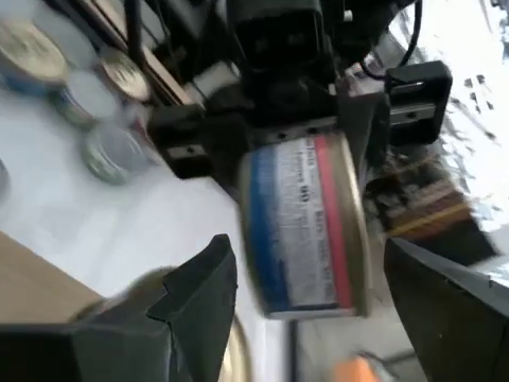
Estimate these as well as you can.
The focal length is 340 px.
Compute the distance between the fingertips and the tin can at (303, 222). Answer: 0.9 in
